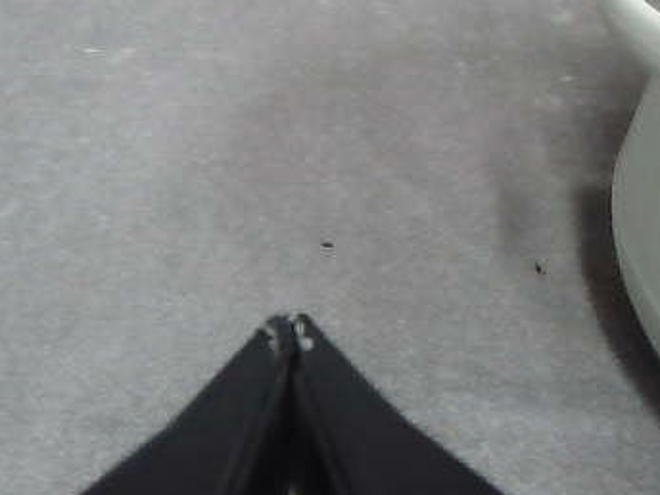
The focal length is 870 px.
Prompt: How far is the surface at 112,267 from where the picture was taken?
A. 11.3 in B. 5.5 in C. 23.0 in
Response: A. 11.3 in

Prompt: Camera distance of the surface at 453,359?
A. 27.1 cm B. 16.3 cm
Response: A. 27.1 cm

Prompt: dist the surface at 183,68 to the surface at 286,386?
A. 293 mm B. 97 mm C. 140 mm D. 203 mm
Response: A. 293 mm

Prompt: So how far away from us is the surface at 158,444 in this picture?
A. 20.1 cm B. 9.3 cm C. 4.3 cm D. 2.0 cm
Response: B. 9.3 cm

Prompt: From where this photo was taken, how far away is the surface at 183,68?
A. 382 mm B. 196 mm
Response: A. 382 mm

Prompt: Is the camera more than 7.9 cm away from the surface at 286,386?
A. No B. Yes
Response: B. Yes

